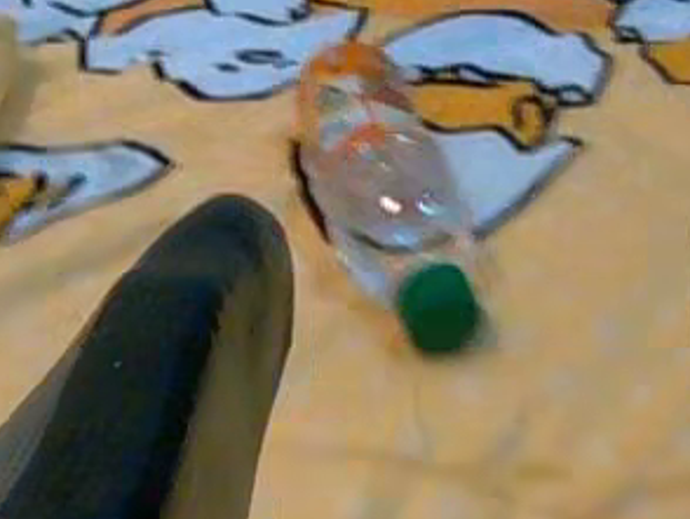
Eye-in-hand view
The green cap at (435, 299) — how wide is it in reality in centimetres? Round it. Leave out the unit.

3

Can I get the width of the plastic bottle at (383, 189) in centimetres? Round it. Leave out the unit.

6

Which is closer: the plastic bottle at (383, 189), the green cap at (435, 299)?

green cap

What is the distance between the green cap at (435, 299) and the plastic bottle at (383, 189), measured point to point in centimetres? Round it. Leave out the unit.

8

